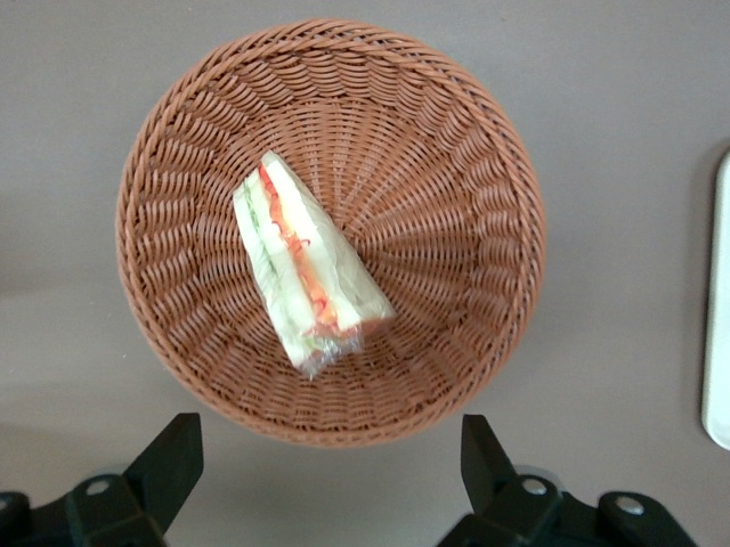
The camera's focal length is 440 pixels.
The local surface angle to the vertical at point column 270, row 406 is 32 deg.
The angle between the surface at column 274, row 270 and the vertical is 44 deg.
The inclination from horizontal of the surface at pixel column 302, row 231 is 43 deg.
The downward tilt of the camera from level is 77 deg.
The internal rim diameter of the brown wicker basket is 273mm.
